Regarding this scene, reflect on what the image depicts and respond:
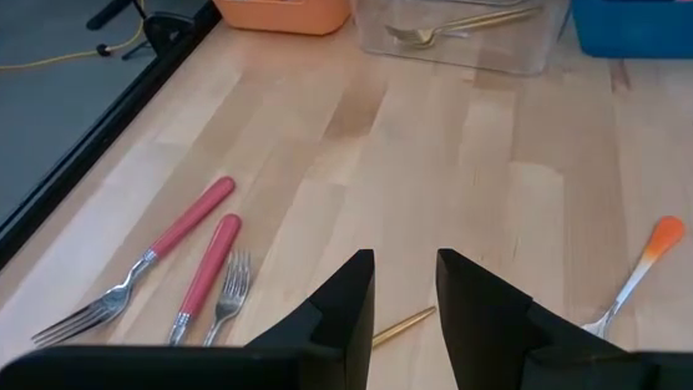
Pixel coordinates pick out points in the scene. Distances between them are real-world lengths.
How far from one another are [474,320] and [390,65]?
44.3 centimetres

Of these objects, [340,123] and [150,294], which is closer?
[150,294]

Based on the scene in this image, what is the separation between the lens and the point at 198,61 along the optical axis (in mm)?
546

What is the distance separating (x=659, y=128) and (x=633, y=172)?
65mm

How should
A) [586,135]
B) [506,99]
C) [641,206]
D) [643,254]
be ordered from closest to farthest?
[643,254], [641,206], [586,135], [506,99]

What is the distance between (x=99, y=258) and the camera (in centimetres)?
37.3

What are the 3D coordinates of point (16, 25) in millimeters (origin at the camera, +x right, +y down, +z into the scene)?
(-2151, -1109, 2718)

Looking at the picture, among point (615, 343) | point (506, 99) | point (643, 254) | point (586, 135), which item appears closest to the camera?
point (615, 343)

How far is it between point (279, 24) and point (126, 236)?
33.2 centimetres

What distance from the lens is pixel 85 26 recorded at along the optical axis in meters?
2.590

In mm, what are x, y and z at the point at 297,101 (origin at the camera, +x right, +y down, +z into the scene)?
(-56, -107, 466)

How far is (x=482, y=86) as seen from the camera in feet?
1.423

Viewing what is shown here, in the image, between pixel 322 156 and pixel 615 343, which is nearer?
pixel 615 343

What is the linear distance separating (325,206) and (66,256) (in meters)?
0.243

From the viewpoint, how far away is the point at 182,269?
35.2 cm

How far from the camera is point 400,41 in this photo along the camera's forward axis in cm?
47.6

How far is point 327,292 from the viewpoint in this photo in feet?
0.256

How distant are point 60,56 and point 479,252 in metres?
2.862

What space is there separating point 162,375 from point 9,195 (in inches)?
86.91

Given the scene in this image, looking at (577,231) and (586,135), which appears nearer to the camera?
(577,231)

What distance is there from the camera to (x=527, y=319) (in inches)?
2.60

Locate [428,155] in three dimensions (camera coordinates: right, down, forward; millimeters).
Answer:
(79, -39, 388)

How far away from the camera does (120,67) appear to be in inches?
87.84
